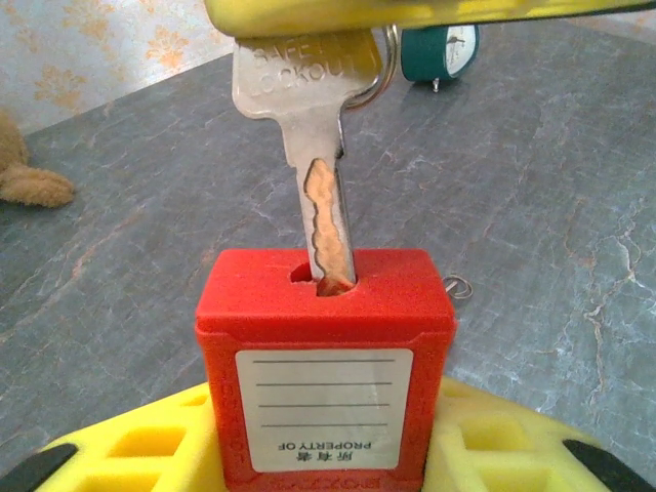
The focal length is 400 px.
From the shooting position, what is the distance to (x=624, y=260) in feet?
0.93

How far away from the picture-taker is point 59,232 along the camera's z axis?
369 millimetres

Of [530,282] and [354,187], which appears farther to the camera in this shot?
[354,187]

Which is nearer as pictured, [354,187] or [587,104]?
[354,187]

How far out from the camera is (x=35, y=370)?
277 mm

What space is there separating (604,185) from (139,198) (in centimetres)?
41.5

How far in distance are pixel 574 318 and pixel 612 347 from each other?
0.03 m

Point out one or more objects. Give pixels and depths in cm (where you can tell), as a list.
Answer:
- small metal ring (458, 288)
- silver key (325, 205): 6.6 cm
- red padlock (326, 380): 6.5 cm

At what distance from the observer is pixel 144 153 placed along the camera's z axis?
0.44 m

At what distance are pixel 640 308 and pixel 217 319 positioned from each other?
11.69 inches

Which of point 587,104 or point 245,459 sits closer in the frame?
point 245,459

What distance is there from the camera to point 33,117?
492mm

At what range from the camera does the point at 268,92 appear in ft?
0.22

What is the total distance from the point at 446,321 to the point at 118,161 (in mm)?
456

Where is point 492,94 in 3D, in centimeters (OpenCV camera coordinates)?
(18.6, -16.7, 43.8)

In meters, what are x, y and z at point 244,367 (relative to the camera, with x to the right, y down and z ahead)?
(-0.012, 0.019, 0.063)

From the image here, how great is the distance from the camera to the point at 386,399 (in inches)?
2.59

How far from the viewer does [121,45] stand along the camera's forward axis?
19.89 inches
